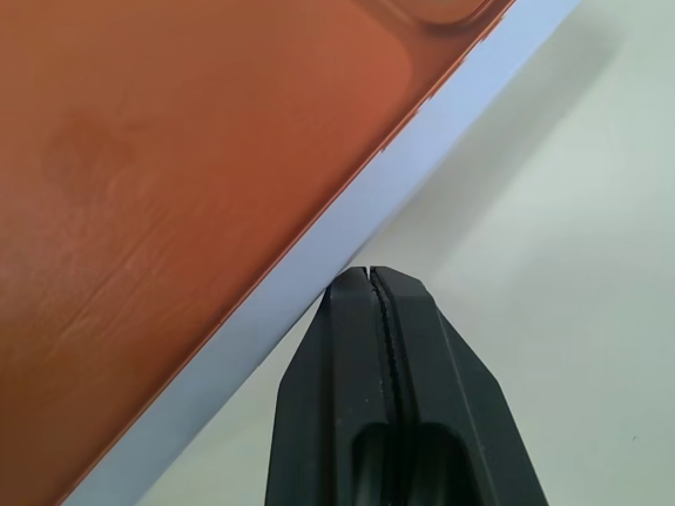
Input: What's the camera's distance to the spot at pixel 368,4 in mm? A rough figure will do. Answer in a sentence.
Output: The camera is 101 mm from the spot at pixel 368,4.
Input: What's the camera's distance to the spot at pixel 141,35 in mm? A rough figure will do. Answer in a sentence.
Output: The camera is 94 mm from the spot at pixel 141,35.
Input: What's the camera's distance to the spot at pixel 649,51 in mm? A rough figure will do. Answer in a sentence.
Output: The camera is 145 mm from the spot at pixel 649,51.
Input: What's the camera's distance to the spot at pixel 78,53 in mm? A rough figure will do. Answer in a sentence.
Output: The camera is 92 mm from the spot at pixel 78,53.
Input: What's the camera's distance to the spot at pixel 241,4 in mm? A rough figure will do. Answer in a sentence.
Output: The camera is 98 mm from the spot at pixel 241,4.
